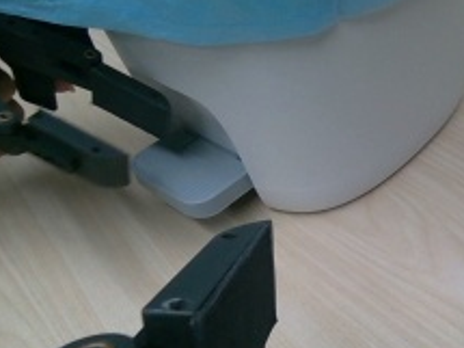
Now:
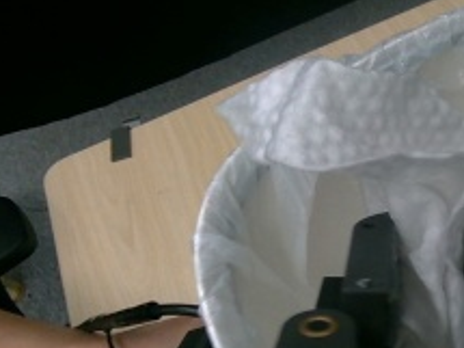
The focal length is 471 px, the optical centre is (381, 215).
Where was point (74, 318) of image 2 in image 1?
out of view
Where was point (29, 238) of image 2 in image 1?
out of view
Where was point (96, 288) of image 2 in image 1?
out of view
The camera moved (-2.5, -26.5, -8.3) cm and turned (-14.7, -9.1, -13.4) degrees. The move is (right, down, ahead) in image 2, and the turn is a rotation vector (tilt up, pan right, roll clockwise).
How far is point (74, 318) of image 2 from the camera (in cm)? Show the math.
Match in image 1: out of view, so can't triangulate
Estimated depth ≈ 41.6 cm
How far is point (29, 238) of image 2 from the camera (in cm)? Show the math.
Match in image 1: out of view, so can't triangulate
Estimated depth ≈ 43.7 cm
